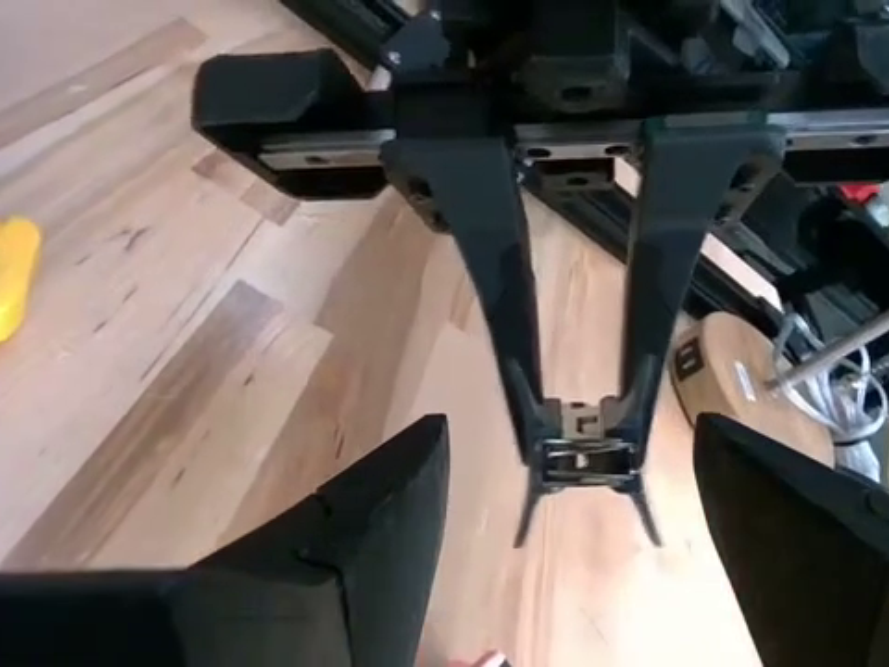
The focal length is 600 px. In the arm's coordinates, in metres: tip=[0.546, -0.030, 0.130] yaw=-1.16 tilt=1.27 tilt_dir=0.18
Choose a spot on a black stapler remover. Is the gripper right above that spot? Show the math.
Black stapler remover: at (584, 445)
Spot straight below the gripper: (297, 655)
Error right in the image ≈ 0.019 m
Error up in the image ≈ 0.019 m
Image right, in the arm's axes = (cos(yaw), sin(yaw)) = (cos(-1.16), sin(-1.16)) = (0.399, -0.917)
Image up, in the arm's axes = (-sin(yaw), cos(yaw)) = (0.917, 0.399)
Move = error right · image right + error up · image up = 0.019 · (0.399, -0.917) + 0.019 · (0.917, 0.399) = (0.025, -0.010) m
Goal = tip + move = (0.546, -0.030) + (0.025, -0.010) = (0.571, -0.040) m
Length of the move = √(0.025² + (-0.010)²) = 0.027 m
Lined up (within 0.02 m)? 0.027 ≥ 0.02, so no
